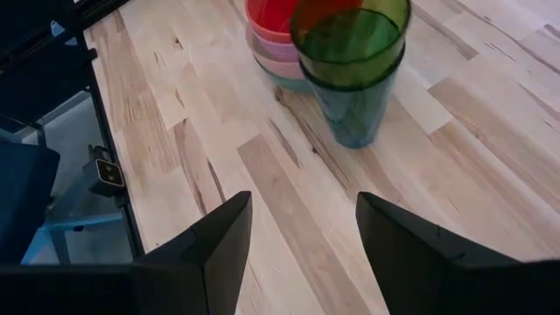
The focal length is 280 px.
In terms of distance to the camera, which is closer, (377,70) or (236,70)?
(377,70)

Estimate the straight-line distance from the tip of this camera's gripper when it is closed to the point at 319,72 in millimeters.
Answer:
143

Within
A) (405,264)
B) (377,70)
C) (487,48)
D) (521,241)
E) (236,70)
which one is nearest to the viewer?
(405,264)

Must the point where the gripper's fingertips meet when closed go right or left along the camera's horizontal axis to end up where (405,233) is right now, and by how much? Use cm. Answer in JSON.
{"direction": "right", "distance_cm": 2.2}

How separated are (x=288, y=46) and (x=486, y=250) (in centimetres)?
31.0

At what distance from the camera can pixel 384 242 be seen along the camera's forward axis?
84 millimetres

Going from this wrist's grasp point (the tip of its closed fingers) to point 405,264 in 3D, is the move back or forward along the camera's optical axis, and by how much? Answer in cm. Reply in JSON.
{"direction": "back", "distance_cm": 3.6}

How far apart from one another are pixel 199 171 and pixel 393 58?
312 millimetres

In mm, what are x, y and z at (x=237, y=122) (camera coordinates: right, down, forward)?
(-65, -55, 442)

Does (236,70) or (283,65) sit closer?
(283,65)

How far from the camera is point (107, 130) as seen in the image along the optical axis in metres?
0.51

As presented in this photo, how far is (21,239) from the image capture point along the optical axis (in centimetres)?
93.9

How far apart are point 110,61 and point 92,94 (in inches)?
3.07

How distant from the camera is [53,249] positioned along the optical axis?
130.0 cm

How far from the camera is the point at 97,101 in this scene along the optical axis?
548 millimetres

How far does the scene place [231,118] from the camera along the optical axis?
448mm

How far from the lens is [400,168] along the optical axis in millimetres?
352

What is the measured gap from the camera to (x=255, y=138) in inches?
16.65

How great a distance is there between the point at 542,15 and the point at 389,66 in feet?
1.06

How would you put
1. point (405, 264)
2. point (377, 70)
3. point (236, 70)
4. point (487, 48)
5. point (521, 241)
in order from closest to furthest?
point (405, 264) → point (377, 70) → point (521, 241) → point (487, 48) → point (236, 70)

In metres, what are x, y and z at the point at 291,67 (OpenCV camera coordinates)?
(0.016, -0.111, 0.353)

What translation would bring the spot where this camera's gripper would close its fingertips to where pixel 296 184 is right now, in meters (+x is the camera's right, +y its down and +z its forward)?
(0.012, 0.017, 0.271)

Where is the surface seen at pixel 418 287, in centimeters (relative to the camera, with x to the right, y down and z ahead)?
(3.4, 3.2, 6.9)

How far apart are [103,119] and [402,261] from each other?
22.97 inches

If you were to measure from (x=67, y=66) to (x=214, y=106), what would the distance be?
0.49m

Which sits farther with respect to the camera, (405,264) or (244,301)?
(244,301)

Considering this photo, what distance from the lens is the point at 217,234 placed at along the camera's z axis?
0.231 feet
